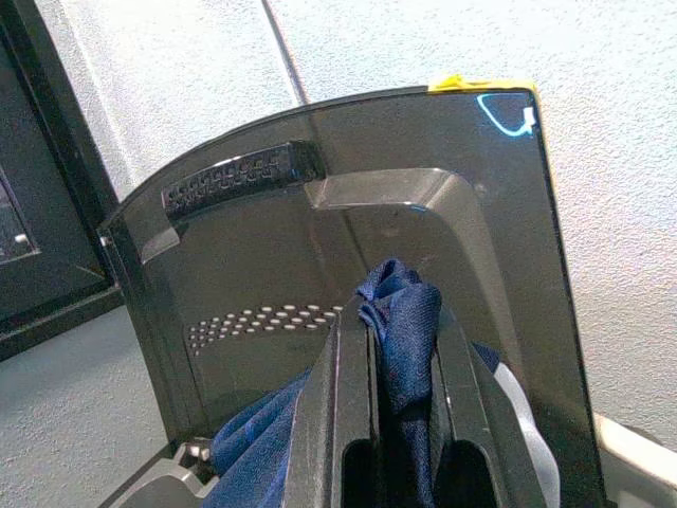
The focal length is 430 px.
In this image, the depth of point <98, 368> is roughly 0.610 metres.
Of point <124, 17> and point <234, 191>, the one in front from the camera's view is point <234, 191>.
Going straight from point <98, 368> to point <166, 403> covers 0.188 metres.
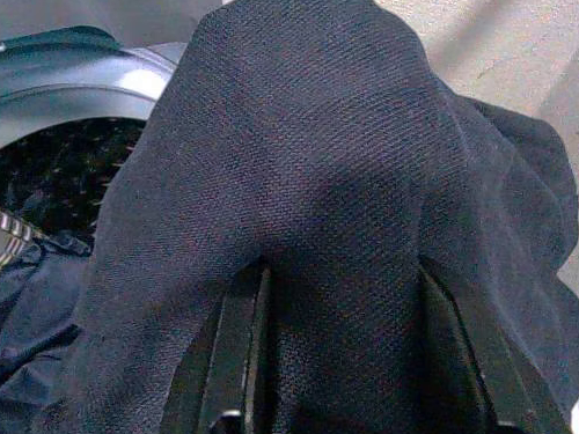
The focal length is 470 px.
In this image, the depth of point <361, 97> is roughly 0.096 metres.
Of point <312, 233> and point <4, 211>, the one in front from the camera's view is point <312, 233>.
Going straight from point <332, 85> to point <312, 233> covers 0.032 metres.
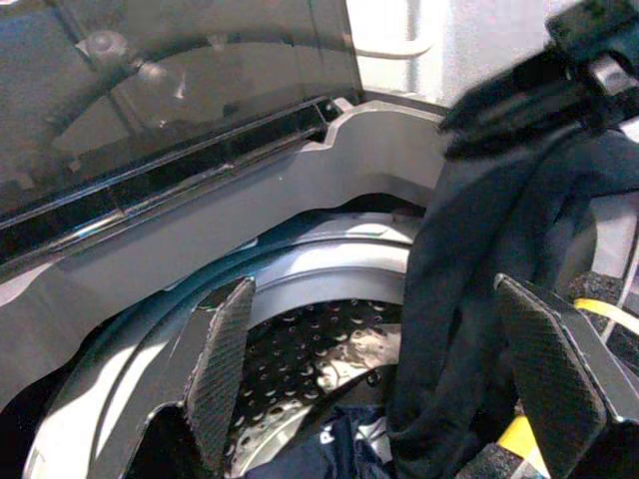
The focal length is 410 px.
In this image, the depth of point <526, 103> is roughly 0.220 metres.
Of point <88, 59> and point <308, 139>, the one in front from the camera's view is point <88, 59>.
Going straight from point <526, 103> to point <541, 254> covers 0.099 metres.
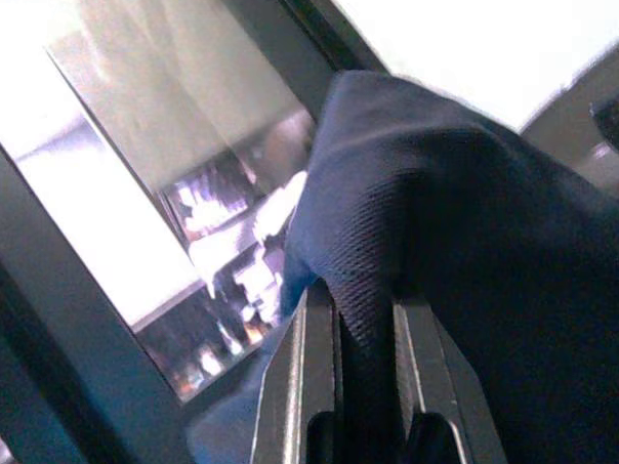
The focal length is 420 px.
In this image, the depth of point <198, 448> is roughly 0.107 metres.
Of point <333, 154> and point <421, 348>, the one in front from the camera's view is point <421, 348>.
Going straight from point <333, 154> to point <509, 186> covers 0.047 metres.
